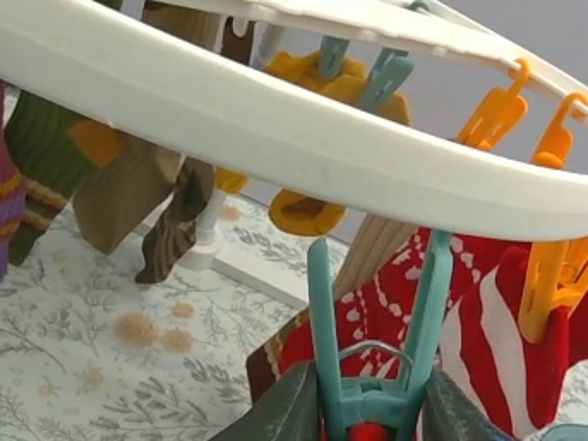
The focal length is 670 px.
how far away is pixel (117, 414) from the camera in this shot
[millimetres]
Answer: 595 mm
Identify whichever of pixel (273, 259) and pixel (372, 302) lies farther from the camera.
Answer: pixel (273, 259)
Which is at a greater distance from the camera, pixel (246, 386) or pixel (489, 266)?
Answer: pixel (246, 386)
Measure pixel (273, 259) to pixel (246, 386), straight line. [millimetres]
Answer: 182 mm
